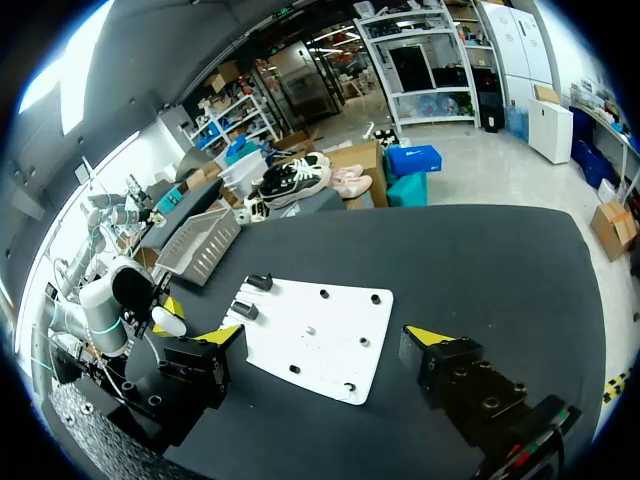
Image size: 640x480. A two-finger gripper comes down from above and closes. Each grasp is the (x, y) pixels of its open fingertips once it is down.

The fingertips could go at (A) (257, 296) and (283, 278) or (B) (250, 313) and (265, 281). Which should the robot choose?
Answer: A

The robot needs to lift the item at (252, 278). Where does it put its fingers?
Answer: [[257, 301], [269, 270]]

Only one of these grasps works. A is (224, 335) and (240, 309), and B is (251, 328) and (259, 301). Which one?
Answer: B

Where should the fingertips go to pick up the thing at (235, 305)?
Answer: [[241, 327], [257, 299]]

